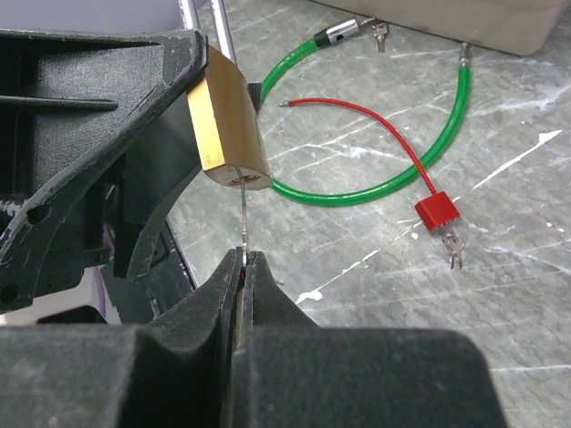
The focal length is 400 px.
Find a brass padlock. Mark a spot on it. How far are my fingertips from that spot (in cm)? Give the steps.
Where the fingertips would meet: at (246, 257), depth ≈ 14.9 cm
Brass padlock: at (231, 150), depth ≈ 13.1 cm
Ahead = object depth − fingertip depth = 13.1 − 14.9 = -1.8 cm
Right of the fingertips ≈ -0.4 cm
Down from the fingertips ≈ -3.7 cm
Distance = √(ahead² + right² + down²) = √((-1.8)² + (-0.4)² + (-3.7)²) = 4.1 cm
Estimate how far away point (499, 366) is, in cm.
36.2
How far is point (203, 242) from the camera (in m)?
0.533
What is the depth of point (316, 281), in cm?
45.5
